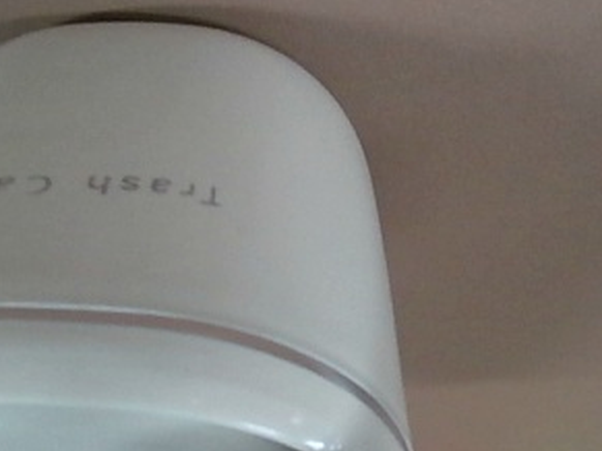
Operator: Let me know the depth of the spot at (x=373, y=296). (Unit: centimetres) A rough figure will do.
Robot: Roughly 16 centimetres from the viewpoint.
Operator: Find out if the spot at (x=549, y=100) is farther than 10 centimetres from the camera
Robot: yes
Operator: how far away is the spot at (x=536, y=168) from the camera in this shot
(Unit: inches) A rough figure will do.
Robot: 10 inches, roughly.
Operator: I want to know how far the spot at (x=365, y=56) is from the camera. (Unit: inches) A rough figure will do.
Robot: It's roughly 9 inches from the lens.
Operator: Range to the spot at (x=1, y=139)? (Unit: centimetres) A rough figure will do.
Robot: Estimated at 17 centimetres.
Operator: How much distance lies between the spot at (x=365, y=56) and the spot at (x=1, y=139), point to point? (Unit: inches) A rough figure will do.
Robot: My estimate is 4 inches.
